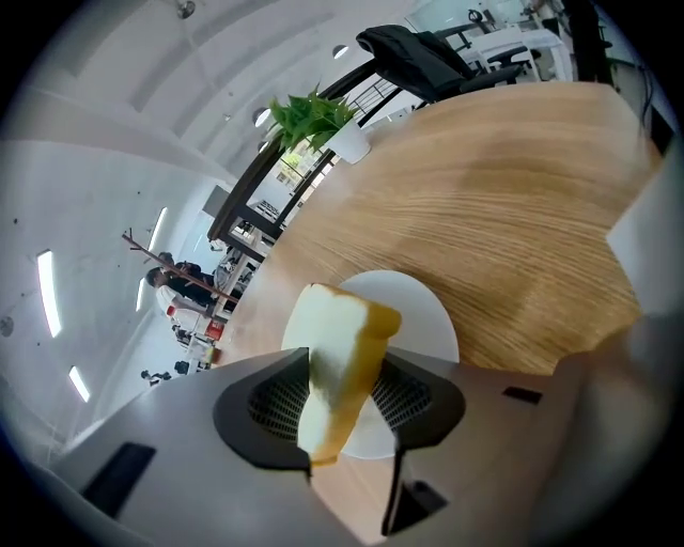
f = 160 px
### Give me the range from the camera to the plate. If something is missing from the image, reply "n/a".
About 108 mm.

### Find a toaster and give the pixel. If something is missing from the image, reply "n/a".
n/a

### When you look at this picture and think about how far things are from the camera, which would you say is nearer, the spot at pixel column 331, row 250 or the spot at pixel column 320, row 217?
The spot at pixel column 331, row 250.

